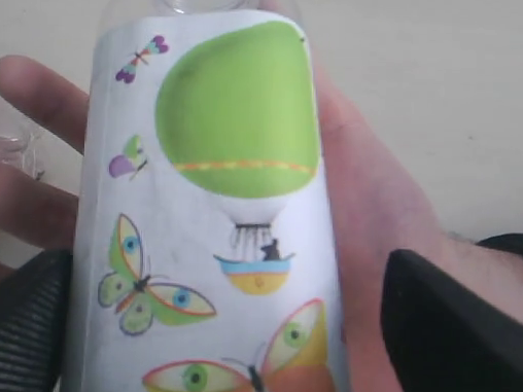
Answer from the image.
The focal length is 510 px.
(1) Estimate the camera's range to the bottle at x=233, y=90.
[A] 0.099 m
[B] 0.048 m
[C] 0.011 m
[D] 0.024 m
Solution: [A]
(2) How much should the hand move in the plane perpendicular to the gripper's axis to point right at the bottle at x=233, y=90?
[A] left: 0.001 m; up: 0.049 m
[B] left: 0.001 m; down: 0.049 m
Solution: [A]
